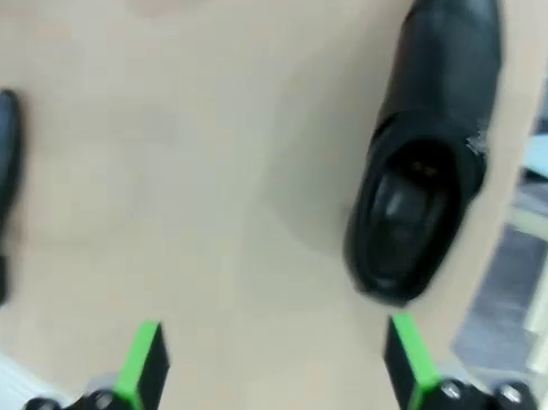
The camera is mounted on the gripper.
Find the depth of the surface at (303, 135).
about 32.9 centimeters

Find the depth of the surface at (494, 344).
about 119.2 centimeters

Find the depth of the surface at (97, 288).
about 39.9 centimeters

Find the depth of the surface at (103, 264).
about 39.2 centimeters

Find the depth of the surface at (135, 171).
about 36.5 centimeters

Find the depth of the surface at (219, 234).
about 35.9 centimeters

